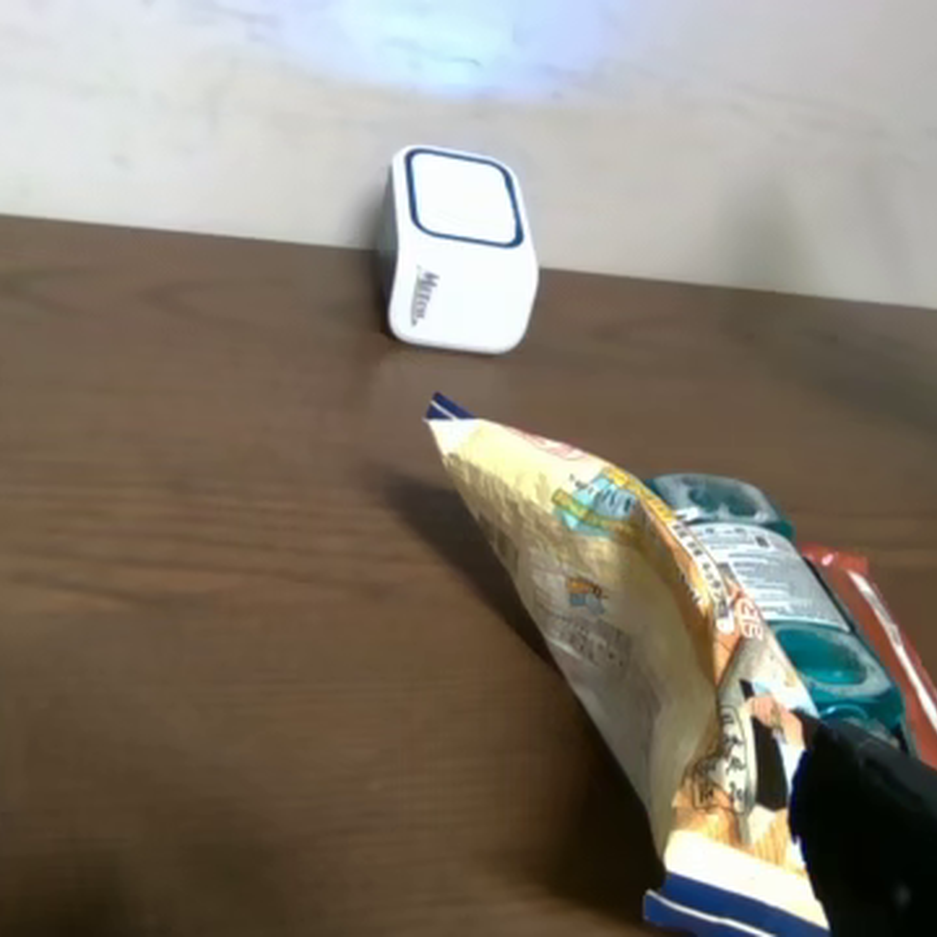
Distance between end-effector fingertips and the white barcode scanner? Measure in cm.
about 43.4 cm
After a 6.4 cm push forward along its pointing axis, is the end effector still shy of the yellow snack bag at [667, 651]? Write 1 for yes and 0 for no.
1
Please say whether the yellow snack bag lies to the right of the robot's hand. Write 1 for yes and 0 for no.
1
